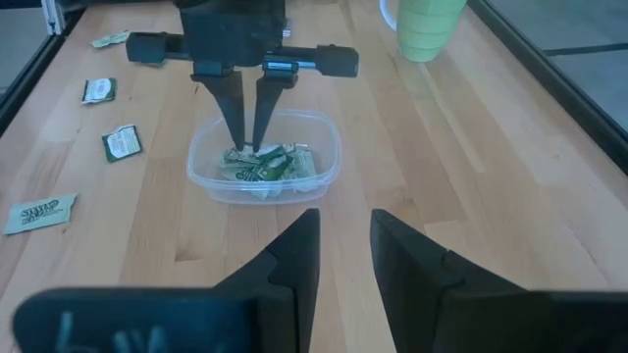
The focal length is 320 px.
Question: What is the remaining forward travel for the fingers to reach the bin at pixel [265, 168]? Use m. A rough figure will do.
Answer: ~0.21 m

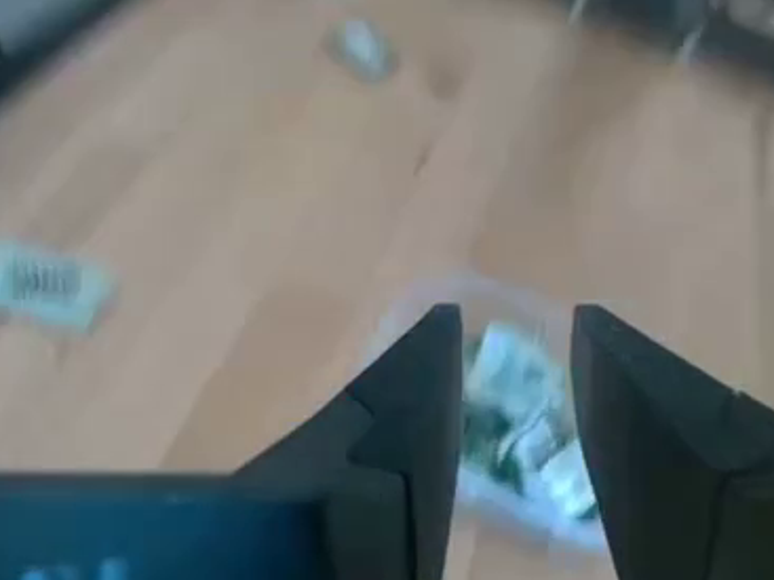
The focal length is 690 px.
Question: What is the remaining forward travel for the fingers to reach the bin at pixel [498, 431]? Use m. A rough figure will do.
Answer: ~0.17 m

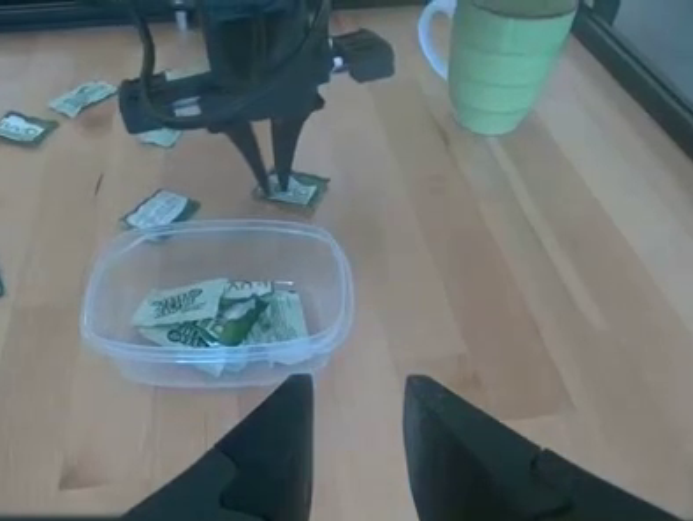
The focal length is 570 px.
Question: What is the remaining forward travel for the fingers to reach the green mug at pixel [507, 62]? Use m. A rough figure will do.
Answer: ~0.37 m

